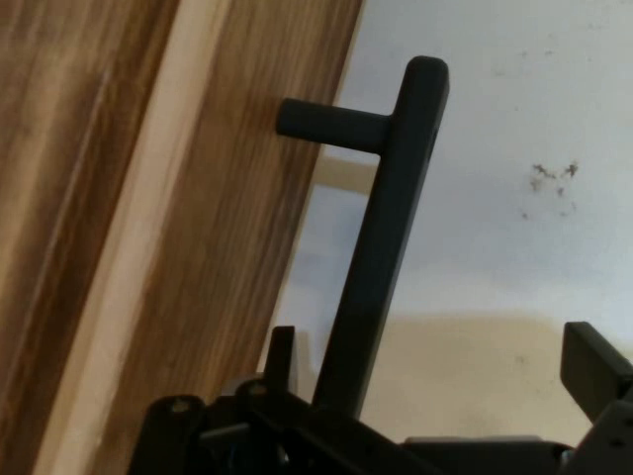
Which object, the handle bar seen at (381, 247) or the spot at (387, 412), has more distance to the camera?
spot at (387, 412)

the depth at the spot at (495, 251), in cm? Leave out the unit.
25.1

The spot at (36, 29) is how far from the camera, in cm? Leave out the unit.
16.0

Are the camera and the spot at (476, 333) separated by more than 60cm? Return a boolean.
false

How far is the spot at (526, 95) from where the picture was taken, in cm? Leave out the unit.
25.7

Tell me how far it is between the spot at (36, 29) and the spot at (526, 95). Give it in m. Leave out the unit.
0.191

